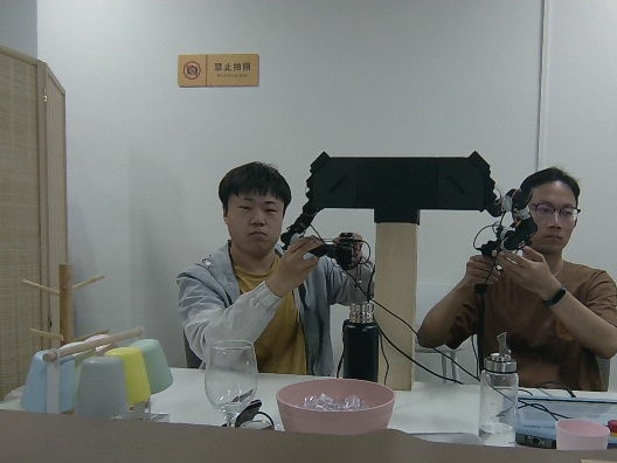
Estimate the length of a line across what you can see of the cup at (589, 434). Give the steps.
Actual span: about 7.8 cm
Endpoints: (556, 434), (609, 434)
Span in the image = 609 - 556 = 53 px
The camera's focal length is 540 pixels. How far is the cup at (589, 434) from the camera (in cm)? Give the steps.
Distance from the camera = focal length * actual span / span in the image = 540 * 7.8 / 53 = 79.5 cm
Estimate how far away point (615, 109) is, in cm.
239.0
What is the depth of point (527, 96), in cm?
243.1
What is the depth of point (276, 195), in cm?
146.2
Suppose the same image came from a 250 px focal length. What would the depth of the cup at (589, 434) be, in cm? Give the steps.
Distance from the camera = focal length * actual span / span in the image = 250 * 7.8 / 53 = 36.8 cm
